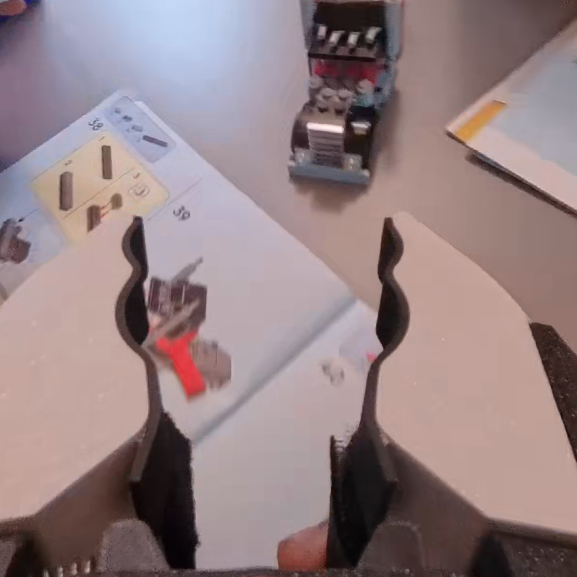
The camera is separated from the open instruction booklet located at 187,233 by 25.4 centimeters.
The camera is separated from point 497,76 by 27.3 centimeters.
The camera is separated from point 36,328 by 8.8 centimeters.
